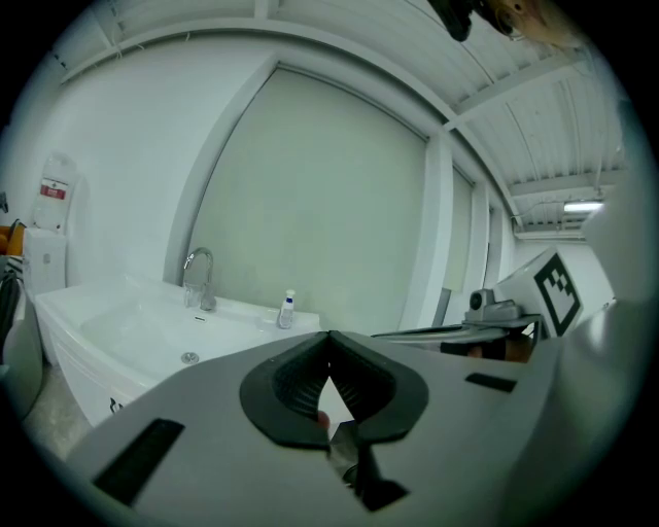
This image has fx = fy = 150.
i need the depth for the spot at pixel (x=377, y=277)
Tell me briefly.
104.0cm, roughly.
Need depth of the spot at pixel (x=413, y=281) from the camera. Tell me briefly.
Its depth is about 116.0cm.
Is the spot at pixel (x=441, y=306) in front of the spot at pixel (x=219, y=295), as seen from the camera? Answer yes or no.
No.
